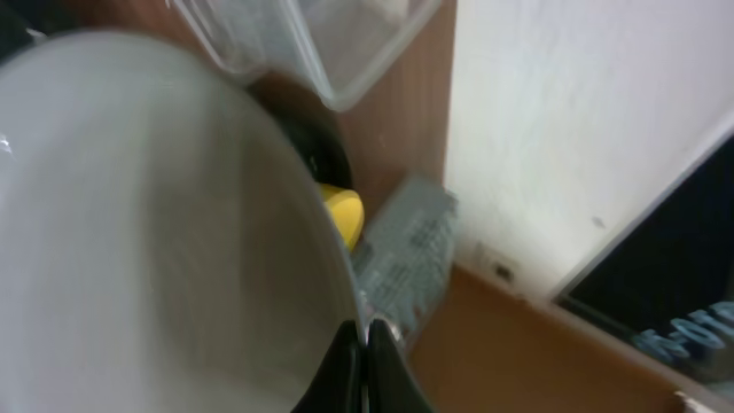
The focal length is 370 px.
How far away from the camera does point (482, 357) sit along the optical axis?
995 mm

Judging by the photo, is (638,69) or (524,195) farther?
(524,195)

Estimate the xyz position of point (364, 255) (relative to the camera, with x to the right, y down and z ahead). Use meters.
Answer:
(-0.007, 0.082, 0.643)

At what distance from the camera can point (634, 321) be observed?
869mm

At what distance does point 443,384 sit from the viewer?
37.83 inches

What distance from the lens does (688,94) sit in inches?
17.84

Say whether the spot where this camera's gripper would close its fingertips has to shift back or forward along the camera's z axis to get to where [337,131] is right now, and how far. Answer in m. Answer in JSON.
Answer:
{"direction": "forward", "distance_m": 0.328}

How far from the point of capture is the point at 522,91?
0.592 metres

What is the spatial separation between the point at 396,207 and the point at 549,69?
1.056 feet

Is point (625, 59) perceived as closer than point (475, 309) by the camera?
Yes

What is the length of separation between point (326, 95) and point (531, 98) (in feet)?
1.598

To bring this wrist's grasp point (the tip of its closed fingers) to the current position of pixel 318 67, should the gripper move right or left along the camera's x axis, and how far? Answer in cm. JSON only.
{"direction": "left", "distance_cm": 2.5}

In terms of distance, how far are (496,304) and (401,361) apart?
1.121 metres

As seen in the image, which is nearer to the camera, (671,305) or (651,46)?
(651,46)

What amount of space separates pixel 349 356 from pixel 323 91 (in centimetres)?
16.7

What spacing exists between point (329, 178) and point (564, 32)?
14.22 inches

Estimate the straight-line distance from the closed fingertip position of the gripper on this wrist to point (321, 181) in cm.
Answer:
34.6

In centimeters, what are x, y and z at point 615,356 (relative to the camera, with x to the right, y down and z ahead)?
(63.0, 37.9, 94.0)

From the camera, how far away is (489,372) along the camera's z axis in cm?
96.7

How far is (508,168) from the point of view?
0.756 m

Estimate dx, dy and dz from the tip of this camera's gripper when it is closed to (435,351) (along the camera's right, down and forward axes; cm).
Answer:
(18.6, 36.5, 93.2)

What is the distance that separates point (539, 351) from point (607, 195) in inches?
20.42

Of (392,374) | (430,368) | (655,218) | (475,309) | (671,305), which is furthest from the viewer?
(475,309)

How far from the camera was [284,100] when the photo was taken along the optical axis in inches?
13.15

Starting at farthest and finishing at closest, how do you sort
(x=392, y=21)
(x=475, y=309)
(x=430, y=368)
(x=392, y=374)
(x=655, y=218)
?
(x=475, y=309), (x=430, y=368), (x=655, y=218), (x=392, y=21), (x=392, y=374)

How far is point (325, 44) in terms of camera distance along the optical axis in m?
0.295

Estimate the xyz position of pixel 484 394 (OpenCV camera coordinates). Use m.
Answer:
(0.293, 0.470, 0.931)
